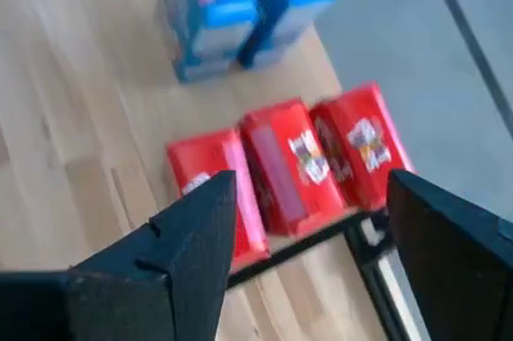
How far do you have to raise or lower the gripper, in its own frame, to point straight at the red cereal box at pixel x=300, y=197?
down 2.6 in
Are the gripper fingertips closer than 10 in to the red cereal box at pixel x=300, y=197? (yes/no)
yes
